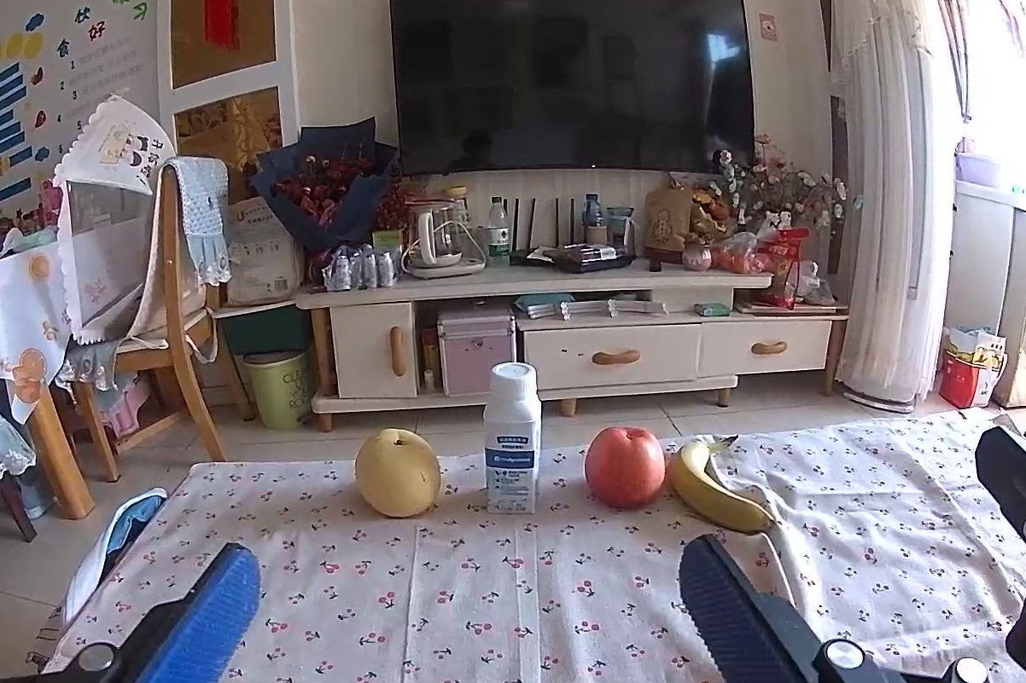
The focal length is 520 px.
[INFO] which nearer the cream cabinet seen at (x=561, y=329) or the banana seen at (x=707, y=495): banana
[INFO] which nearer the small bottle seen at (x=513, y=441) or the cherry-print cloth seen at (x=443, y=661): cherry-print cloth
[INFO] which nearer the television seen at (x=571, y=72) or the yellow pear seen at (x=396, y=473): yellow pear
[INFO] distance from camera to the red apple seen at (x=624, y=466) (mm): 452
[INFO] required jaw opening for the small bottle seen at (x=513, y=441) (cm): 5
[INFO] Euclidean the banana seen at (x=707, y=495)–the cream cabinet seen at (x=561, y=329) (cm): 108
